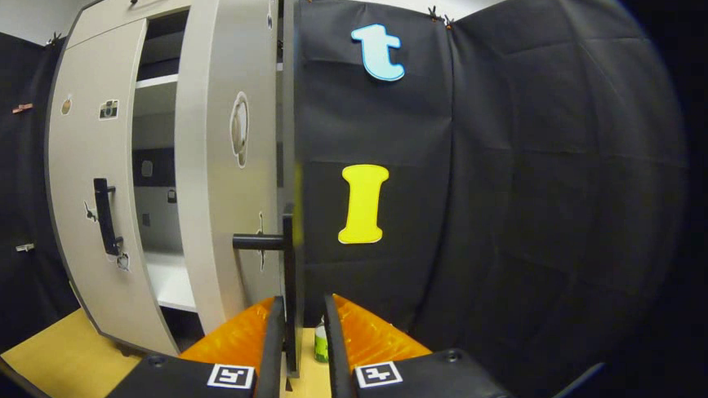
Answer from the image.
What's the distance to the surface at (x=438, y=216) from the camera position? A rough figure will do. about 34 in
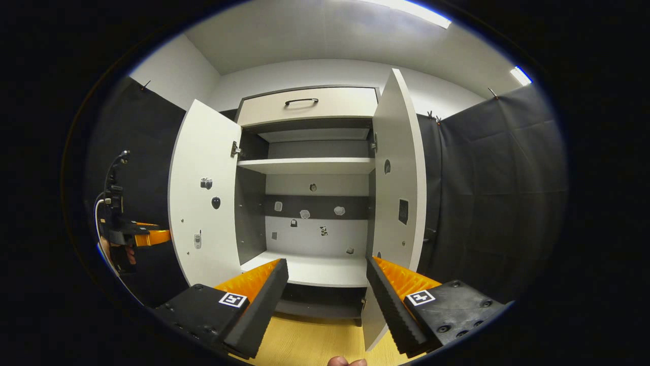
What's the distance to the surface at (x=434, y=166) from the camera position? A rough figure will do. about 33 in
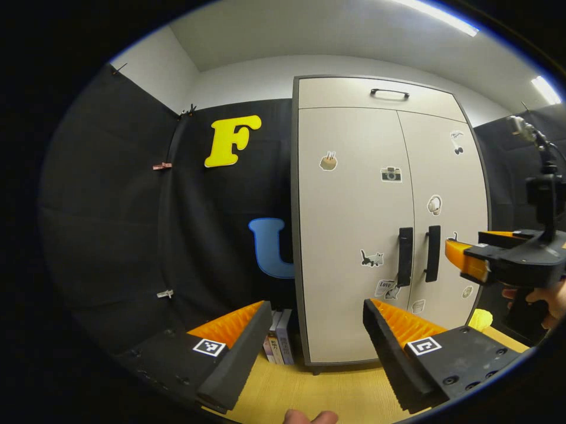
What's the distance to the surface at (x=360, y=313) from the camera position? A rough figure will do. about 14 in
